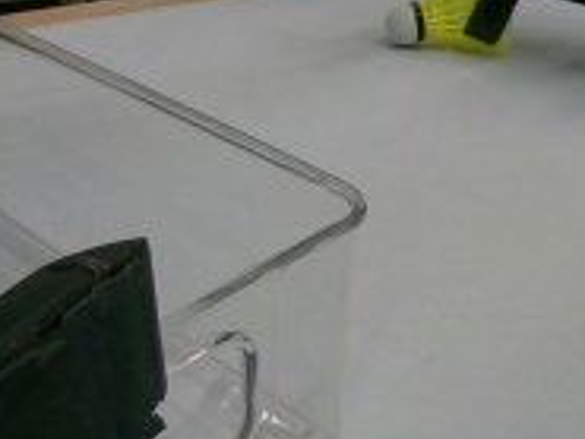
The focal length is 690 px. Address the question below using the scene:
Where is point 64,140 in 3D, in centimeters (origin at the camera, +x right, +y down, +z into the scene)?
(-6.5, -2.3, 22.1)

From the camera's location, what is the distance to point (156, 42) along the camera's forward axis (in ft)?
1.47

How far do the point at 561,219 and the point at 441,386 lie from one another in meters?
0.12

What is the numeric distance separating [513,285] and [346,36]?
0.927 feet

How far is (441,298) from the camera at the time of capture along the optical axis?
0.785ft

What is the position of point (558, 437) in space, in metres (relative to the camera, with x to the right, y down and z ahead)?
(0.076, 0.063, 0.186)

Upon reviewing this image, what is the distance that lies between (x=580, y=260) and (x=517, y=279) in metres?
0.03

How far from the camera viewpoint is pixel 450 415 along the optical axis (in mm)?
193

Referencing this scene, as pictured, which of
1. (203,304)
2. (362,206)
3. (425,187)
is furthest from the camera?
(425,187)

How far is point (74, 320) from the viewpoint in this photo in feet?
0.24

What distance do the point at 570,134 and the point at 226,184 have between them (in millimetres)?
260

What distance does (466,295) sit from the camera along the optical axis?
9.47 inches

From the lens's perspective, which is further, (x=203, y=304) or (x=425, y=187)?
(x=425, y=187)

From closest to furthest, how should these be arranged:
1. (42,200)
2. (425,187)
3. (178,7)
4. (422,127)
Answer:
(42,200) → (425,187) → (422,127) → (178,7)

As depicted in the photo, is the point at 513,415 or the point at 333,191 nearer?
the point at 333,191

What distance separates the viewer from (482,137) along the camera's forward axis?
35.5 cm

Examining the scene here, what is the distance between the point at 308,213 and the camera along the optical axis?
0.496 ft

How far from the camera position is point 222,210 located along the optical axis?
17.4cm

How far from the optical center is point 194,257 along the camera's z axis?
193 millimetres

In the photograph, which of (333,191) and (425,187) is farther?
(425,187)

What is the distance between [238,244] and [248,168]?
0.02 metres

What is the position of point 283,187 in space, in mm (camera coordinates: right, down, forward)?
(-1, -7, 154)

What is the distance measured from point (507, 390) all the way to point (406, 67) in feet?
0.91
